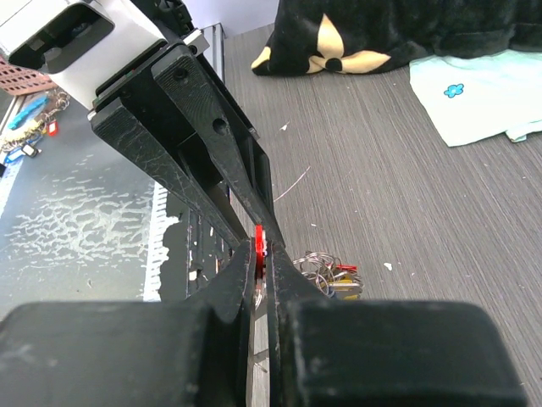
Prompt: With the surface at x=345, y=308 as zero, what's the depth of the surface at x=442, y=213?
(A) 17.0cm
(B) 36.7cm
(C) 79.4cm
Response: (B) 36.7cm

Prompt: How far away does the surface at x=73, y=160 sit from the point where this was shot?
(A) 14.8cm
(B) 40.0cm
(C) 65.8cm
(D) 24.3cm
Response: (C) 65.8cm

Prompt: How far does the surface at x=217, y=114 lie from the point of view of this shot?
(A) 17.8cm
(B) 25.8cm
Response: (A) 17.8cm

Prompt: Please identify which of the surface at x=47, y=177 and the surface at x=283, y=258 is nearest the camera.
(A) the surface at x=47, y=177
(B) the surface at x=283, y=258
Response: (B) the surface at x=283, y=258

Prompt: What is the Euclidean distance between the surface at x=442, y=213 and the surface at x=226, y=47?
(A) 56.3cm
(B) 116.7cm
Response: (A) 56.3cm

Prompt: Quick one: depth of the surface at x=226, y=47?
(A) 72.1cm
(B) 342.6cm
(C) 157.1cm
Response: (A) 72.1cm

